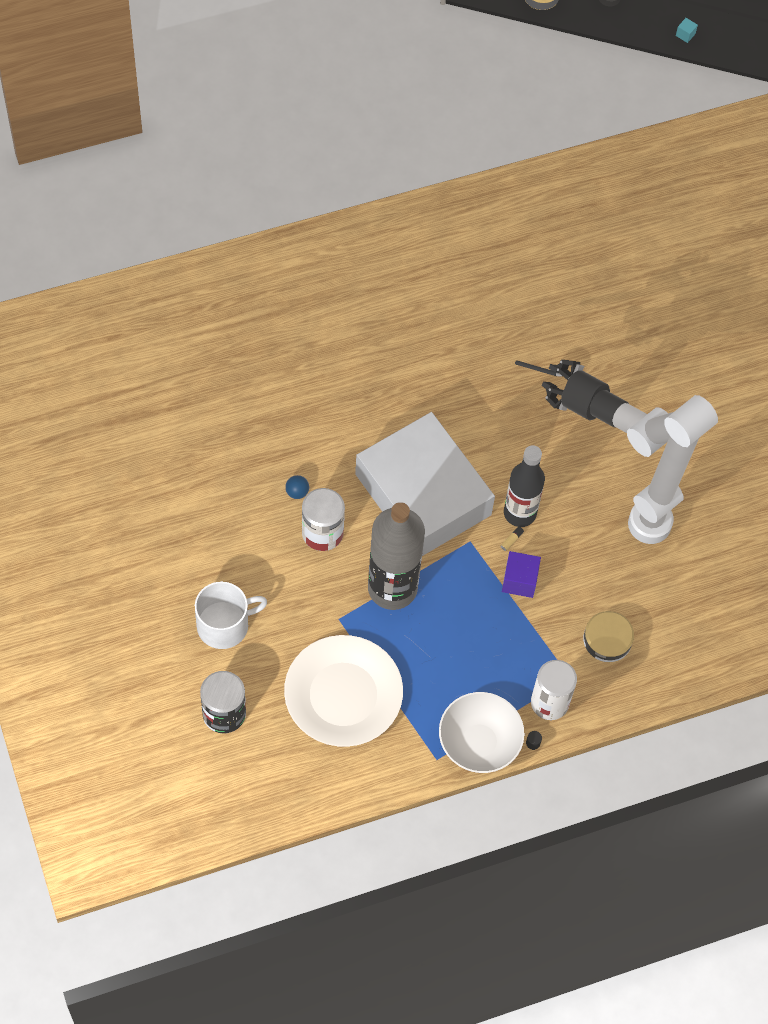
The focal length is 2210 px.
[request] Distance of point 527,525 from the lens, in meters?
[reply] 3.93 m
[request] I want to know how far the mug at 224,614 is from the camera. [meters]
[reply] 3.83 m
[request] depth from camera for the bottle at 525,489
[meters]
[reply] 3.80 m
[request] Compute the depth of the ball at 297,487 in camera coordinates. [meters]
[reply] 3.90 m
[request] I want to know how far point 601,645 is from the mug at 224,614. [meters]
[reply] 0.65 m
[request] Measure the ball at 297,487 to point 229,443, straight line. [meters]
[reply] 0.17 m
